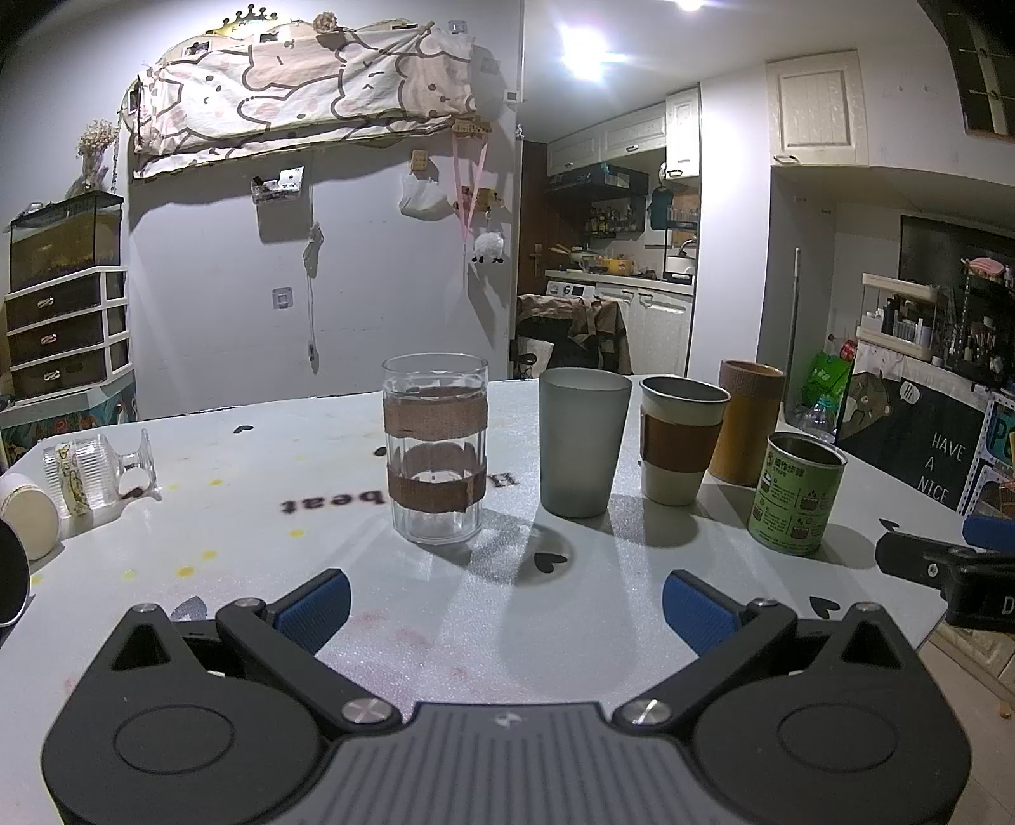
From this photo, how wide is the grey tumbler? (in cm)
6.4 cm
